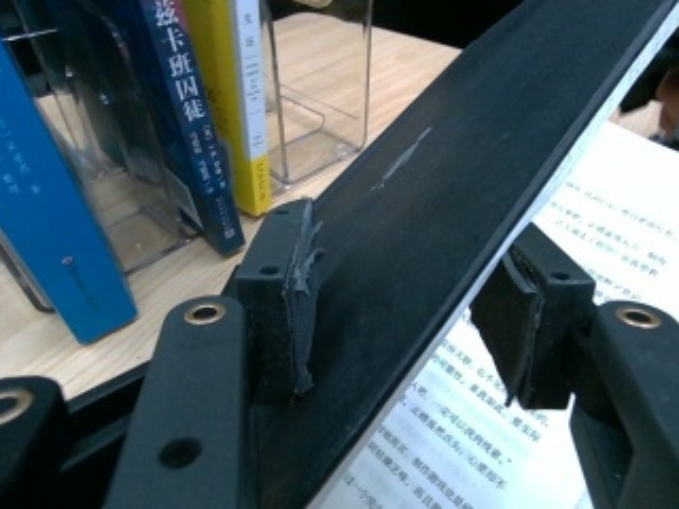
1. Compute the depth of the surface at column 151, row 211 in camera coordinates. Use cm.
29.5
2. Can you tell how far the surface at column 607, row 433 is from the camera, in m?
0.067
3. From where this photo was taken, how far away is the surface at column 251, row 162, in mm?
263
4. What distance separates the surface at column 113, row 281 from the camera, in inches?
8.4
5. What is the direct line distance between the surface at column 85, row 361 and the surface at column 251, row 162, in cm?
13.0
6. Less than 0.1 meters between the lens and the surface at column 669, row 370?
yes
